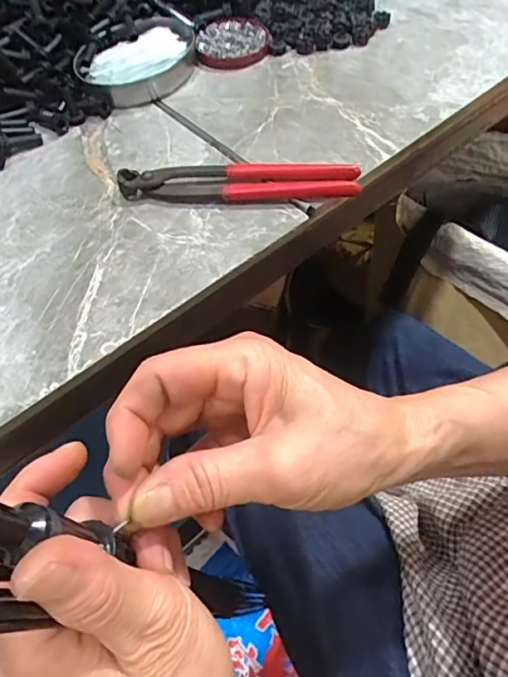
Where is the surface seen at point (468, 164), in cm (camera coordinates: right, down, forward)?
(29.3, -23.8, 67.5)

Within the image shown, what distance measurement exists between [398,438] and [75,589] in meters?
0.130

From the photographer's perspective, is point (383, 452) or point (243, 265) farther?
point (243, 265)

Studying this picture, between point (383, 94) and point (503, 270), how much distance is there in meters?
0.271

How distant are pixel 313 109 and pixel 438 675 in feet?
1.543

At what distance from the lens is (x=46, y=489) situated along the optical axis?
0.607ft

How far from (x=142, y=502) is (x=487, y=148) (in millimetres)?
659

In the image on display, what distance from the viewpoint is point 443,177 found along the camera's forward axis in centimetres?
69.8

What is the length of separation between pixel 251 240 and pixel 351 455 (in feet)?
0.781

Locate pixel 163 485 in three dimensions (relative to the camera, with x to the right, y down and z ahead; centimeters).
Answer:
(-3.5, 5.7, 18.8)

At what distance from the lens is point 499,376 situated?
0.891ft

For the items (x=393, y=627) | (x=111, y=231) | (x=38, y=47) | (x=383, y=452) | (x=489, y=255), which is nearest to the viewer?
(x=383, y=452)

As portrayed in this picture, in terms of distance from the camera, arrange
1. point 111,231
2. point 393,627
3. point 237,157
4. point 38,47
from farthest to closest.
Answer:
point 38,47 → point 237,157 → point 111,231 → point 393,627

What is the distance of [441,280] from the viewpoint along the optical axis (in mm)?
712

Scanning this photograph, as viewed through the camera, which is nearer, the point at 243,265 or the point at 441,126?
the point at 243,265

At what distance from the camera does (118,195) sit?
42.1 centimetres

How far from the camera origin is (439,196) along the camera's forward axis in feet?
2.419

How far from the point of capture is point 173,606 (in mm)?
169

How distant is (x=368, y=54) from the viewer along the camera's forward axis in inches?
20.49

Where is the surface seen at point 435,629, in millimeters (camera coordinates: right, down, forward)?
(123, 198, 335)

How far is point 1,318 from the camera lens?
358mm

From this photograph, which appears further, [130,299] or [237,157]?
[237,157]

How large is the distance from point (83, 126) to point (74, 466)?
1.322 ft
